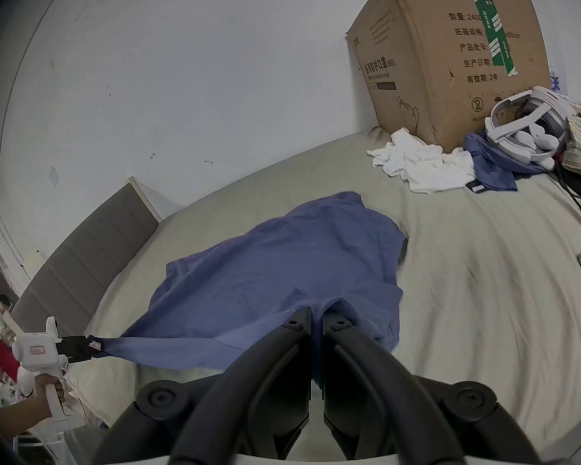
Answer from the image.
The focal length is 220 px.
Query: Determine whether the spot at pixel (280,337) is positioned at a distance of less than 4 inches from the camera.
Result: Yes.
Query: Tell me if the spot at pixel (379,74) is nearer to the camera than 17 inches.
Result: No.
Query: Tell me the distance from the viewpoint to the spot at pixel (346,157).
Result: 29.0 inches.
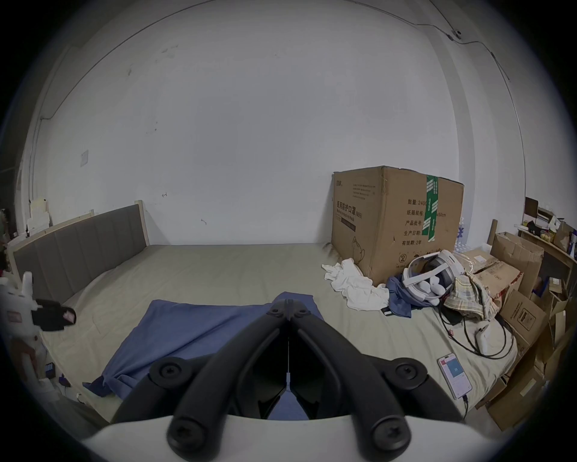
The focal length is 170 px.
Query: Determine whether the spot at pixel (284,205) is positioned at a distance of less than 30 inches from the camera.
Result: No.
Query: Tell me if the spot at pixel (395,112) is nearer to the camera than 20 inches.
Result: No.
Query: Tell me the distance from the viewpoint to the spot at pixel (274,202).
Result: 45.0 inches.
